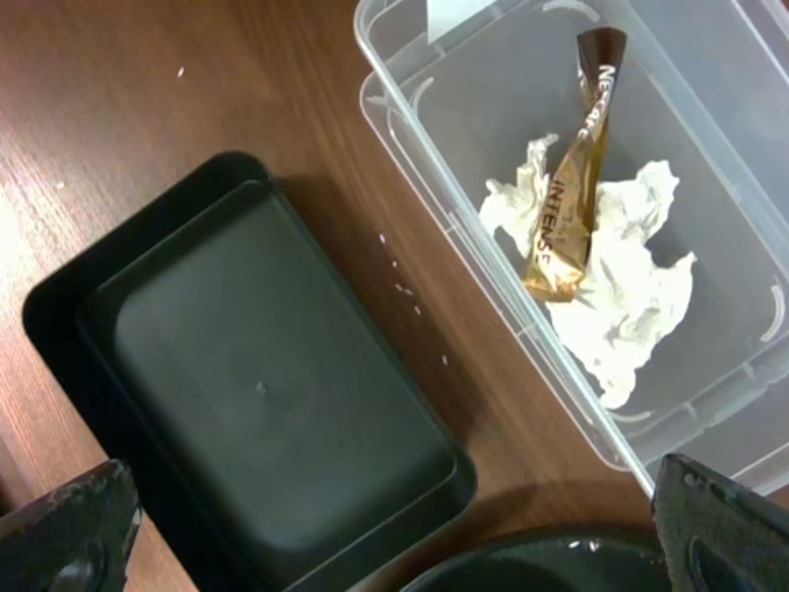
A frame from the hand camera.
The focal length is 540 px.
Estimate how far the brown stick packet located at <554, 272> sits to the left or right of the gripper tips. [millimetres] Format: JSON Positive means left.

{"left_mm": -96}

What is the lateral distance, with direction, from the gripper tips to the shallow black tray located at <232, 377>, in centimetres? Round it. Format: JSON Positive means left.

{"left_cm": 12}

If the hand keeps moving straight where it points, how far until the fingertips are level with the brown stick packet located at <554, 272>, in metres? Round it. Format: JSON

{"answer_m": 0.24}

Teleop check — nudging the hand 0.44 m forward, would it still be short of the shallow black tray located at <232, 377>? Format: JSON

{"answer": false}

